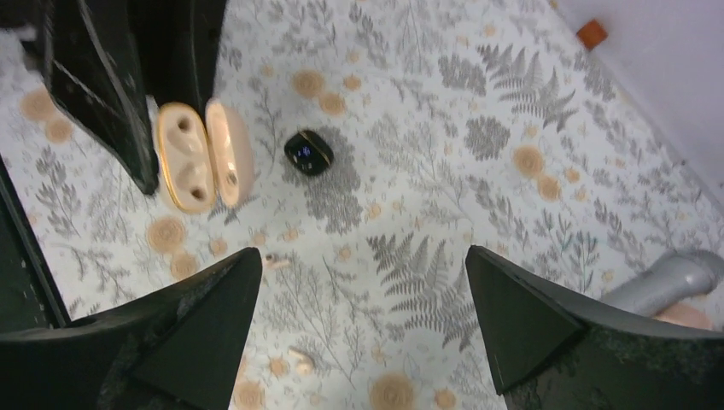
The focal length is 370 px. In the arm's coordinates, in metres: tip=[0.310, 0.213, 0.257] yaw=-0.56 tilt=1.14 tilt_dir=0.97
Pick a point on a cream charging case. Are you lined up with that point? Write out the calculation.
Cream charging case: pixel (232, 154)
Where the gripper would land if lowered straight down: (343, 289)
Offset right in the image ≈ -0.062 m
Offset up in the image ≈ 0.051 m
Image right, in the arm's axes = (cos(yaw), sin(yaw)) = (cos(-0.56), sin(-0.56)) = (0.847, -0.531)
Image up, in the arm's axes = (-sin(yaw), cos(yaw)) = (0.531, 0.847)
Move = offset right × image right + offset up × image up = -0.062 × (0.847, -0.531) + 0.051 × (0.531, 0.847) = (-0.025, 0.076) m
Target = tip + move = (0.310, 0.213) + (-0.025, 0.076) = (0.285, 0.289) m
Length of the move = √((-0.025)² + 0.076²) = 0.080 m
Lined up (within 0.02 m)? 0.080 ≥ 0.02, so no
